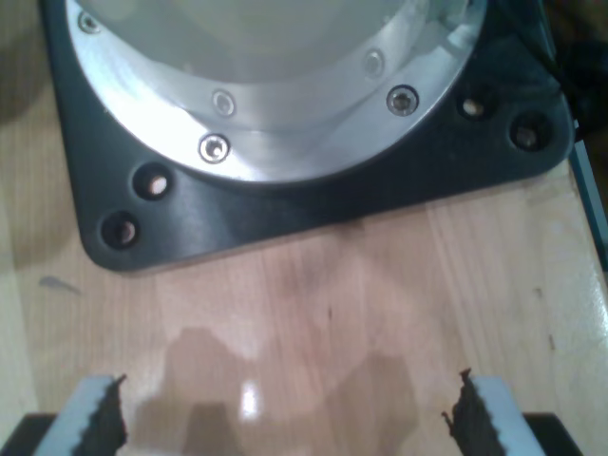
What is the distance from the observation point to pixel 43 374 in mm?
176

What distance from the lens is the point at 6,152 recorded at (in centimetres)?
18.5

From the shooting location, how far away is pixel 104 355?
175 mm

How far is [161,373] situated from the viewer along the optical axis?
0.569 feet

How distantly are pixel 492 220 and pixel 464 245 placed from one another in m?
0.011

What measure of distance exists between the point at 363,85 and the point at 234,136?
0.038m

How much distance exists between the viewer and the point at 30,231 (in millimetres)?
181

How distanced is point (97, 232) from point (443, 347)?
0.107 m

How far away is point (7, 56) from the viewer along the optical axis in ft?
0.622

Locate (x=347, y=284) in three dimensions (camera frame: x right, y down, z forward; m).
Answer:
(0.012, 0.015, 0.171)

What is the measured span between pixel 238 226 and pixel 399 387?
66mm

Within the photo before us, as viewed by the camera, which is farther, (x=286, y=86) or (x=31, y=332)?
(x=31, y=332)

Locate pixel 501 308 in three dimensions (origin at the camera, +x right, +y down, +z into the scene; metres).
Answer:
(0.056, 0.022, 0.168)

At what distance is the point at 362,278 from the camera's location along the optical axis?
17.1 cm

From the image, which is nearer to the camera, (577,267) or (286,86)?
(286,86)

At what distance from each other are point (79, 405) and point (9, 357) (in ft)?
0.233

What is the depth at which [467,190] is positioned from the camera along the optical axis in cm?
16.6

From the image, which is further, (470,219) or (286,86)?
(470,219)

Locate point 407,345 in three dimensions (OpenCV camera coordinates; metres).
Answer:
(0.030, 0.033, 0.169)

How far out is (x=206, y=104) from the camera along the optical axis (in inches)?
6.12

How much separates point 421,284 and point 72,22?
127mm
